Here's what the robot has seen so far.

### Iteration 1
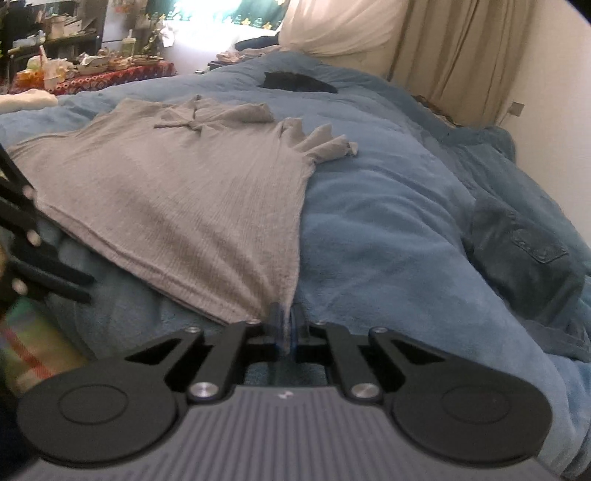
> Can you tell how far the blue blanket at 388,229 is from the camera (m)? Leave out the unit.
0.20
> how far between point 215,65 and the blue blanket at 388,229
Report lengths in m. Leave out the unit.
2.10
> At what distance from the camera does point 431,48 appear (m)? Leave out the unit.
1.18
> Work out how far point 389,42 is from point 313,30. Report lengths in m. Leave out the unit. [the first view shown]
0.54
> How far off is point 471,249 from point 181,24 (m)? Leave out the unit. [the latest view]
2.83

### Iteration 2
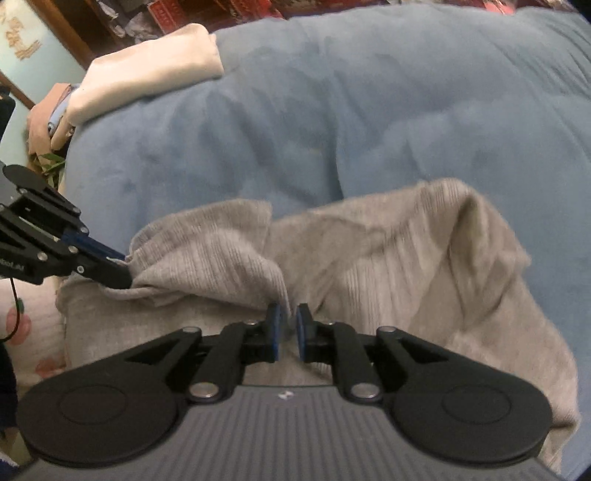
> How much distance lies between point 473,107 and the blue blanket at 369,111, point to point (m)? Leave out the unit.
0.14
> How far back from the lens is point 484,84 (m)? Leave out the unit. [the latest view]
0.25

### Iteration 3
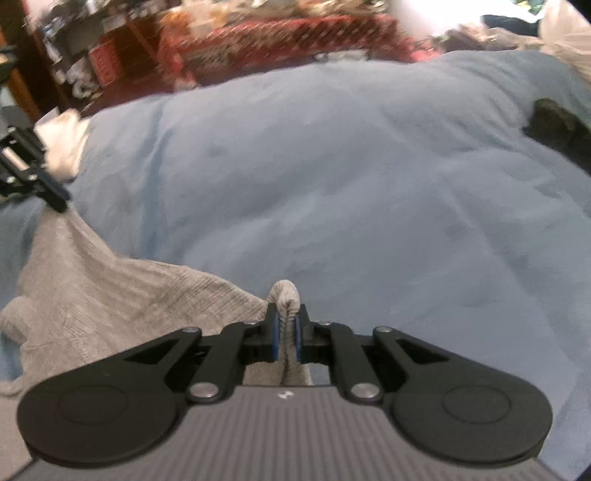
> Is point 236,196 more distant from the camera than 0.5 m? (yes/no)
no

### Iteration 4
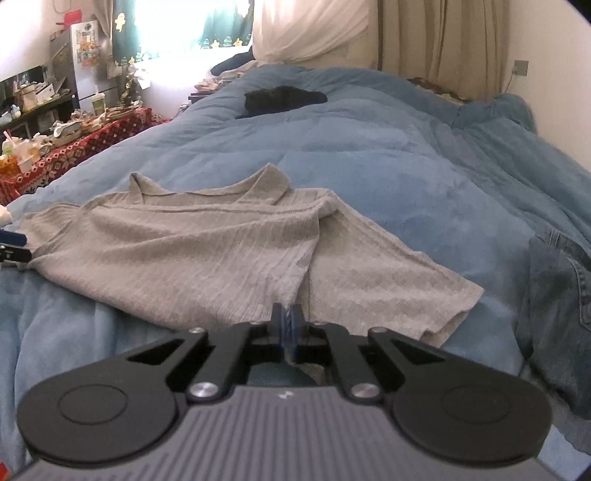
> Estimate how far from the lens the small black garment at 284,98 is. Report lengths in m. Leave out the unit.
0.99
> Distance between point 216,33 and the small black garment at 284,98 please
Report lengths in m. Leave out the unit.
1.21

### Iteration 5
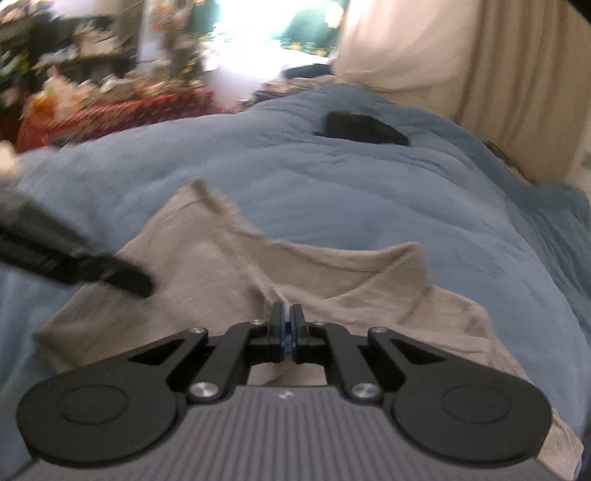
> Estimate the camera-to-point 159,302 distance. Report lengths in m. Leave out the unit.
0.19
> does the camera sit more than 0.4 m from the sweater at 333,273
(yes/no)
no
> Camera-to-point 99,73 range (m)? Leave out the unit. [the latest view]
1.74
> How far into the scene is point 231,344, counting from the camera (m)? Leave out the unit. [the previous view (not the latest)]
0.08

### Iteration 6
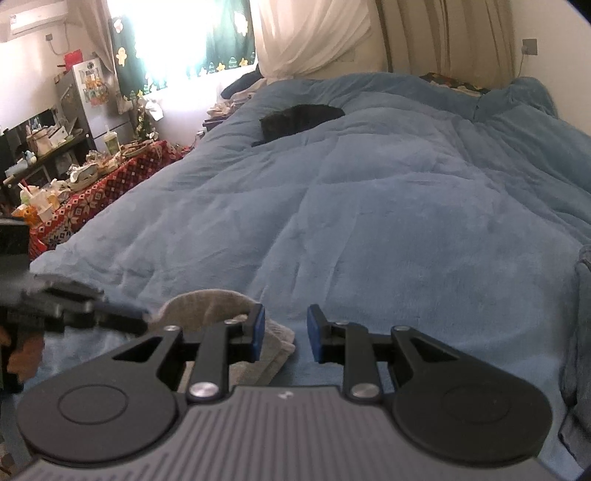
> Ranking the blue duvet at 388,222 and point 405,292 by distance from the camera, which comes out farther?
blue duvet at 388,222
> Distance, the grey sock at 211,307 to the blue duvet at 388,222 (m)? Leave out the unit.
0.22
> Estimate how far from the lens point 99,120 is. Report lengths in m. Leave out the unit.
2.06
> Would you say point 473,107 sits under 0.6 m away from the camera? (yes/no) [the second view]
yes
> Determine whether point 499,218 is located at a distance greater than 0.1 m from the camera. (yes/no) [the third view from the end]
yes
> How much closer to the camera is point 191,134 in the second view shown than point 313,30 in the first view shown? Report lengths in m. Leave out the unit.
1.19
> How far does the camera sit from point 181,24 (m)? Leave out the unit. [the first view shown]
1.79
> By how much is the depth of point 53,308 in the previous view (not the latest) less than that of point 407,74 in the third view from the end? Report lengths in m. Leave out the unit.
1.12
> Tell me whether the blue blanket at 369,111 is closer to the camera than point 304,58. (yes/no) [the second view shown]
yes
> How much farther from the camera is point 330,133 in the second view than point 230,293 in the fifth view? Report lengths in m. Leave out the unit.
0.04
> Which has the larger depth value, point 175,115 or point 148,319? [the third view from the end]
point 175,115
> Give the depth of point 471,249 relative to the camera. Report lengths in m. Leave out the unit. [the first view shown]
0.29
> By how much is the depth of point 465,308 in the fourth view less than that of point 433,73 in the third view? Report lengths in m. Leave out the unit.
0.19
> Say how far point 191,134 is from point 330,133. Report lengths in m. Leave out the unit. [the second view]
0.15
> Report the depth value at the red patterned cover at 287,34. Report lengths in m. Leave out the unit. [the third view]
0.81
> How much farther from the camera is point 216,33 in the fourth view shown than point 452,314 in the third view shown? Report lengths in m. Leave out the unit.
1.35
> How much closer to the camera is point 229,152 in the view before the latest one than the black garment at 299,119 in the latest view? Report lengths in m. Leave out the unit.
0.48
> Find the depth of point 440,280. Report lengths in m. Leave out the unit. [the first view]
0.16
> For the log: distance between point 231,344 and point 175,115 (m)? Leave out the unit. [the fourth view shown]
2.57
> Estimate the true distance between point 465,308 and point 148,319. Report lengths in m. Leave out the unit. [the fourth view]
0.25
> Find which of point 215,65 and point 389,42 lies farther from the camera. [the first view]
point 215,65
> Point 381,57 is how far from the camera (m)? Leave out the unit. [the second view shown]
0.28
